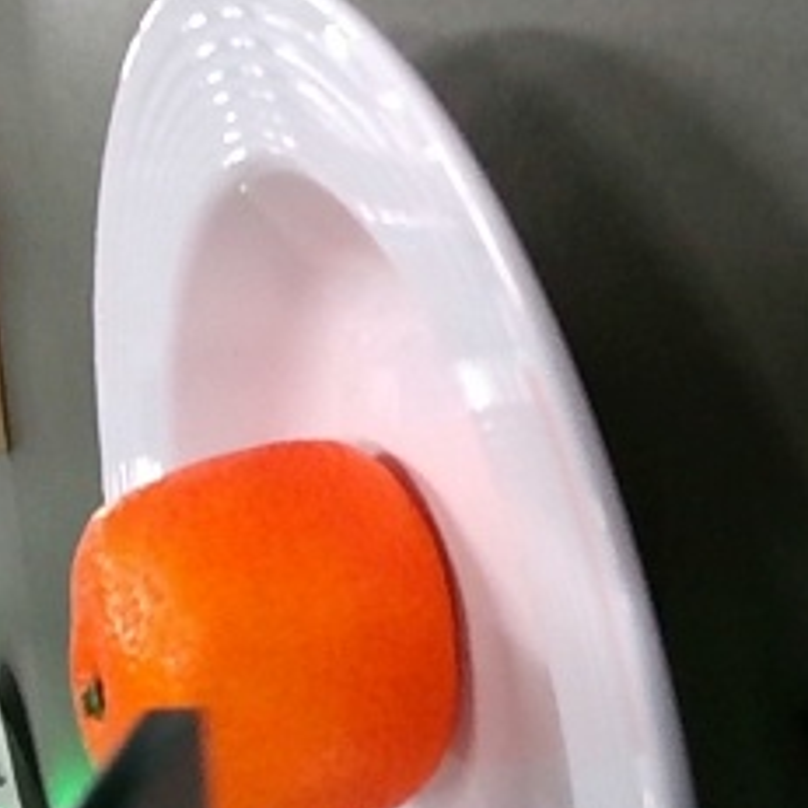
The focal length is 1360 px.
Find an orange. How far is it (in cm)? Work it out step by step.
Position in the image: (260, 589)
Edges: (78, 711), (453, 586)
Apparent size = sqrt((453 - 78)^2 + (711 - 586)^2) = 395 px
Physical size: about 6.2 cm
Depth = focal length * physical size / apparent size = 1360 * 6.2 / 395 = 21.3 cm
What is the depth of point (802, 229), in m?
0.148
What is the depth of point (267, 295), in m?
0.247
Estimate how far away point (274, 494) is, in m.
0.216
